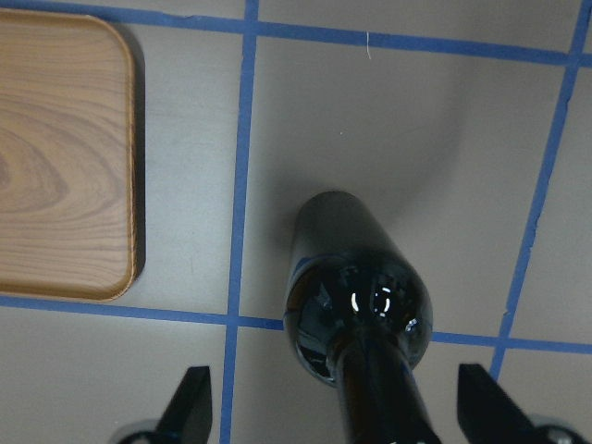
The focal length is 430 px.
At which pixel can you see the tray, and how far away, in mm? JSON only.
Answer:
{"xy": [56, 157], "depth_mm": 338}

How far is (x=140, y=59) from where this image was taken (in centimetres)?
32.0

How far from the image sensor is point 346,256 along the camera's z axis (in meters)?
0.201

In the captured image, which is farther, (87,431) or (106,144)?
(87,431)

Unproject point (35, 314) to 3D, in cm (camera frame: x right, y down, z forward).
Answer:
(-23.5, 8.3, 37.9)

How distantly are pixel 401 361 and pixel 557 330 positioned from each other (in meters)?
0.297

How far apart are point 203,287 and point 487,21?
0.306 m

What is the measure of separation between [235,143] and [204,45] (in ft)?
0.245

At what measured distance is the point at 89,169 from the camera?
341 mm

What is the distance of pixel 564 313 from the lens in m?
0.376

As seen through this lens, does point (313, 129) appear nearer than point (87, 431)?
Yes

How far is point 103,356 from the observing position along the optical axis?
0.390m

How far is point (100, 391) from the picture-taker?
1.315 feet

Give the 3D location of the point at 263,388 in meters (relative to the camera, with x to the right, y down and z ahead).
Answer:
(-0.035, 0.157, 0.399)

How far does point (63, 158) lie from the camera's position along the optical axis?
1.110 feet

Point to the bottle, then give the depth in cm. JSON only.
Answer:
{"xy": [357, 278], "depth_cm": 19.2}

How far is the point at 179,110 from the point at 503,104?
0.249 meters

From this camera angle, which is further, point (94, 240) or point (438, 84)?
point (94, 240)

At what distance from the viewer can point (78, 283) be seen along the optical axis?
368 millimetres
